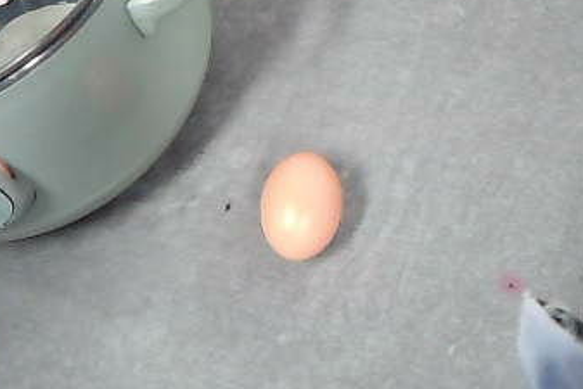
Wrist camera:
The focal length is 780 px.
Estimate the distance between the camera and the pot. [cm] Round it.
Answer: About 37 centimeters
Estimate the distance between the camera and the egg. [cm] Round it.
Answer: About 39 centimeters
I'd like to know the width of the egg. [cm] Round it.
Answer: About 4 centimeters
